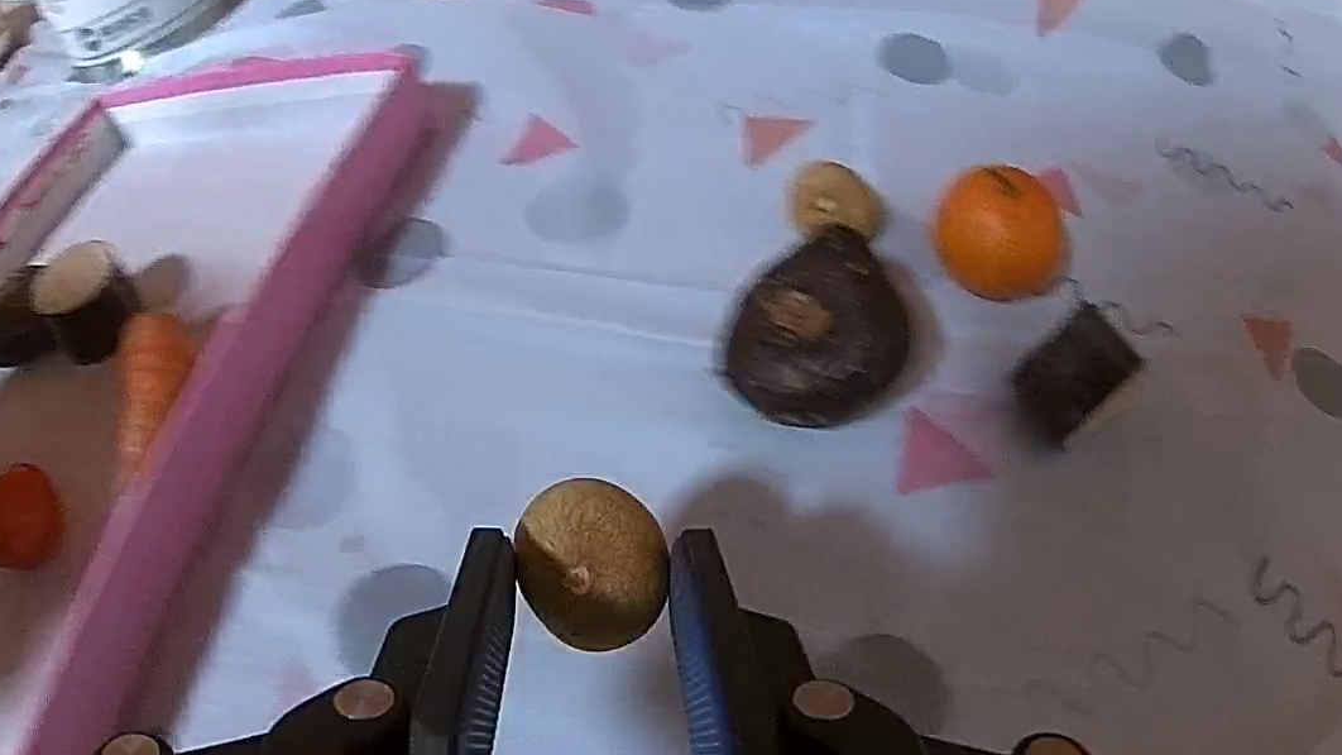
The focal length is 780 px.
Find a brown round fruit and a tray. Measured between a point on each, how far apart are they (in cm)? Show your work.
Brown round fruit: at (590, 562), depth ≈ 11.8 cm
Tray: at (254, 372), depth ≈ 19.9 cm
Offset in the image plane ≈ 9.5 cm
Depth offset = 19.9 - 11.8 = 8.1 cm
Total distance = sqrt(offset in the image plane^2 + depth offset^2) = sqrt(9.5^2 + 8.1^2) = 12.5 cm
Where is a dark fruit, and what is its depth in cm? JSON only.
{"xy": [814, 334], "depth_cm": 17.5}
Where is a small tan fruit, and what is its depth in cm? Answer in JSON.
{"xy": [838, 196], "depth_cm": 21.3}
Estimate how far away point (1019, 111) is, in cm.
26.3
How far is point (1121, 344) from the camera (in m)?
0.15
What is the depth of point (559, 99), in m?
0.29
